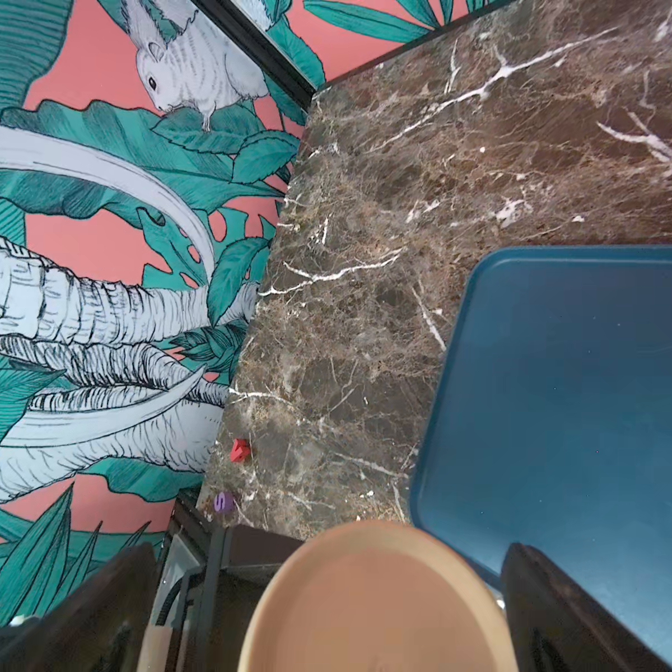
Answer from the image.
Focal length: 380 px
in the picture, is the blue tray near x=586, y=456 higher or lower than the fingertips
Higher
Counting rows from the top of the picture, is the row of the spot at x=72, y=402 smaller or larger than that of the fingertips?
Smaller
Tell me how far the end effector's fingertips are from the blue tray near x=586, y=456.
Approximately 27.4 cm
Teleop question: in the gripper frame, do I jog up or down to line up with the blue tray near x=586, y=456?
Down
